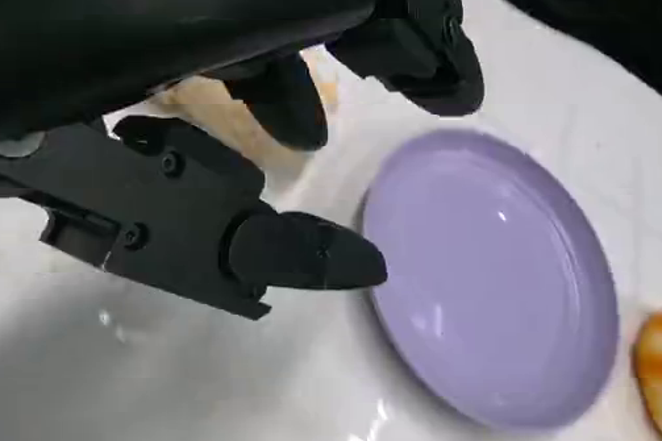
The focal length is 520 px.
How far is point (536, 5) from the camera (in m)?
0.83
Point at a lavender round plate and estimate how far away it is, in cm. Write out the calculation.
Position in the image: (496, 304)
Opposite edges: (470, 131), (513, 428)
Apparent span = sqrt((513 - 470)^2 + (428 - 131)^2) = 300 px
True span: about 19.2 cm
Distance from the camera = focal length * true span / apparent span = 520 * 19.2 / 300 = 33.3 cm
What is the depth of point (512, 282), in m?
0.35
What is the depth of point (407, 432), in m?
0.27
